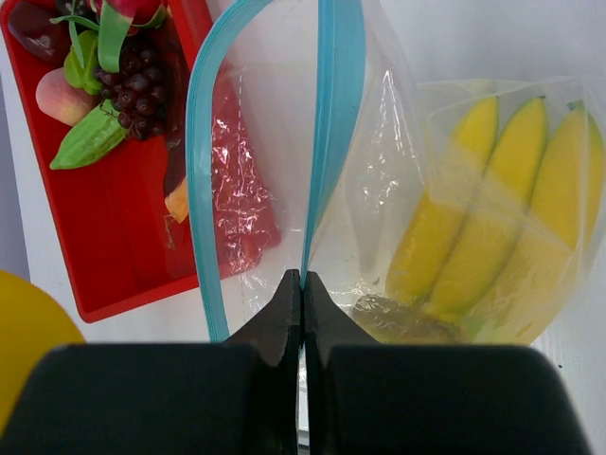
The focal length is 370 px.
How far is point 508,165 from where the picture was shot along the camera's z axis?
0.287 metres

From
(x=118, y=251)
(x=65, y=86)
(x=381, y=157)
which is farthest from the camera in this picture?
(x=118, y=251)

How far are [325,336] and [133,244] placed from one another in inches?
19.68

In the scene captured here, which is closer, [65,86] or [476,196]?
[476,196]

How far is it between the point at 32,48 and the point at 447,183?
0.536 meters

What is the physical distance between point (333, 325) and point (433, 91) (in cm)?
28.8

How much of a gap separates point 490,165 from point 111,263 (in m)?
0.472

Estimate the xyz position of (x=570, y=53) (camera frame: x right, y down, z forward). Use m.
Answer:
(0.195, -0.132, 0.272)

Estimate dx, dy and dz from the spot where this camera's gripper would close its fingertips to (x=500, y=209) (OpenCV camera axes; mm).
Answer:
(156, -37, 144)

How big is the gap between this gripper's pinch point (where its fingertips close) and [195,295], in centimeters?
36.0

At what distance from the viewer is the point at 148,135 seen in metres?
0.433

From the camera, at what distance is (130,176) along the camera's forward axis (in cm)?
50.9

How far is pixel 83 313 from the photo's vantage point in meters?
0.456

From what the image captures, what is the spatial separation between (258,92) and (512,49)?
243 millimetres

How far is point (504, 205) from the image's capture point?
292 millimetres

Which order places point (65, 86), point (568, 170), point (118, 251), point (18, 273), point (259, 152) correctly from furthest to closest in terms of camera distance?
1. point (18, 273)
2. point (118, 251)
3. point (65, 86)
4. point (259, 152)
5. point (568, 170)

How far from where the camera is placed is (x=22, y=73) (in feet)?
1.587

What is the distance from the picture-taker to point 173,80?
41.8cm

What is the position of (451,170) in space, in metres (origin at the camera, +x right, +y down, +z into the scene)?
(0.122, -0.052, 0.313)

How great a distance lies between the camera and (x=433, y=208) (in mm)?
302

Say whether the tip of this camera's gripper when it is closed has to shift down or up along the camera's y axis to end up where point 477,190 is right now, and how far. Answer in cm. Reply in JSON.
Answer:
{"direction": "up", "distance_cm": 5.3}

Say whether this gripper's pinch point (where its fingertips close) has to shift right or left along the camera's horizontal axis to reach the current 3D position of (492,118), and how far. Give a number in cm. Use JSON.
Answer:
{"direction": "right", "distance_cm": 14.8}

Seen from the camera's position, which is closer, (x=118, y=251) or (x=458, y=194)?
(x=458, y=194)

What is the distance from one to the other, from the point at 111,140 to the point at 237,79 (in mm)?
190

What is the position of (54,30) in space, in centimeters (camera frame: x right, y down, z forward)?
(-32.1, -25.5, 46.6)

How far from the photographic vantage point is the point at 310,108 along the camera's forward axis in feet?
1.232

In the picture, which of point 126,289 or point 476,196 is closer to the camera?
point 476,196
